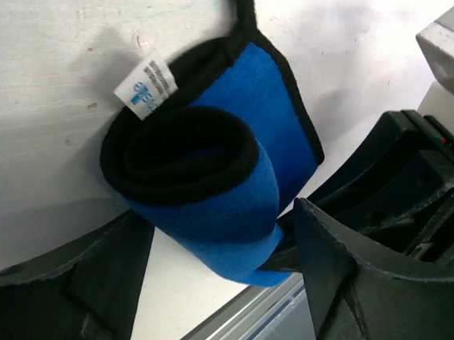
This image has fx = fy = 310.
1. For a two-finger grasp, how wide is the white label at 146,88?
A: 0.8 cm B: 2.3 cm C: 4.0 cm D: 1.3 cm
B
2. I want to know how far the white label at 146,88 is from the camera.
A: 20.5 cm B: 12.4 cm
B
